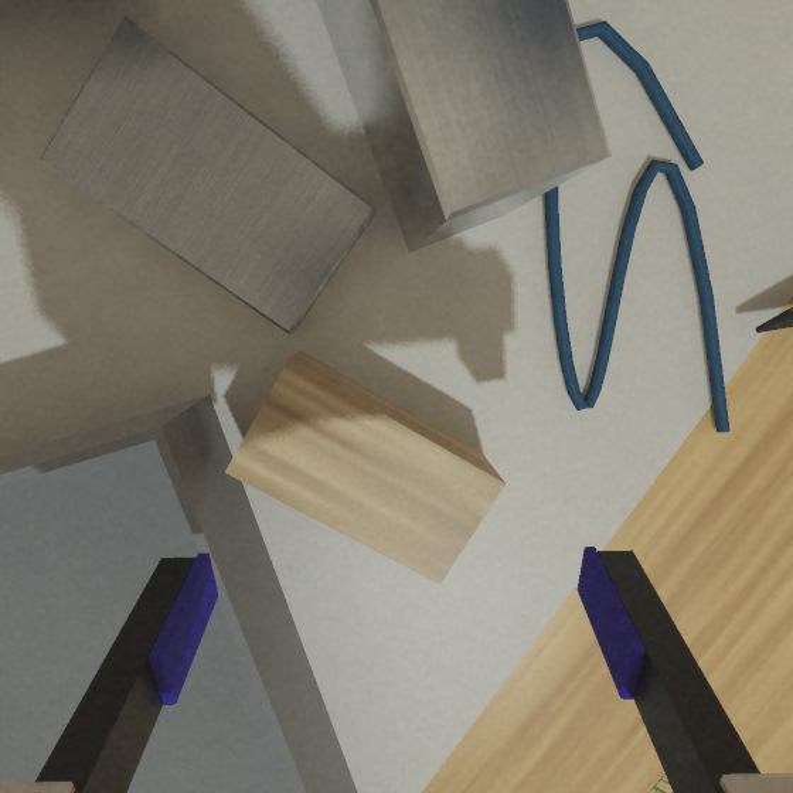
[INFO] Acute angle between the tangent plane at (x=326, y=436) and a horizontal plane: 0°
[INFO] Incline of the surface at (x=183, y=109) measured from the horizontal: 0°
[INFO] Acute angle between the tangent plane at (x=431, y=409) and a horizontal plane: 0°
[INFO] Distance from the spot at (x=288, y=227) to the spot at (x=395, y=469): 6.4 centimeters
